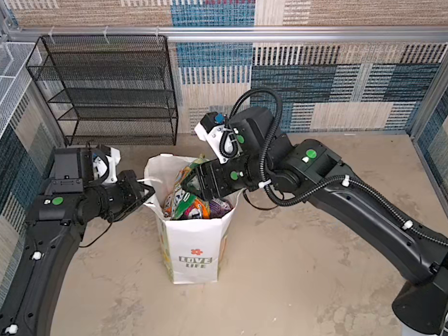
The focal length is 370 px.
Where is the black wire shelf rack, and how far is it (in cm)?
(101, 90), 112.9 cm
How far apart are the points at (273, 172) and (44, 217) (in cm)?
33.6
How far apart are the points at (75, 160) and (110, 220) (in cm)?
17.4
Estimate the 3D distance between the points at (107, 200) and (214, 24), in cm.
57.7
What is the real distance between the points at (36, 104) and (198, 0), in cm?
58.4
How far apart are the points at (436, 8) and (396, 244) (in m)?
0.780
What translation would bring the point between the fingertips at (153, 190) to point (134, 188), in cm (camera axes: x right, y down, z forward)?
-1.5, -0.9, -10.2
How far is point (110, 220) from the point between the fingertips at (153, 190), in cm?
11.2
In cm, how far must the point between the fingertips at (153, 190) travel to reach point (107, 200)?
14.5
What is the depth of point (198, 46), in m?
1.029
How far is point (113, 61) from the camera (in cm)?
105.1
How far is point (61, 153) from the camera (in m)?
0.591
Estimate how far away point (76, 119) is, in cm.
117.6
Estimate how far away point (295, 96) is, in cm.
117.3
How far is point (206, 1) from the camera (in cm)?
92.5
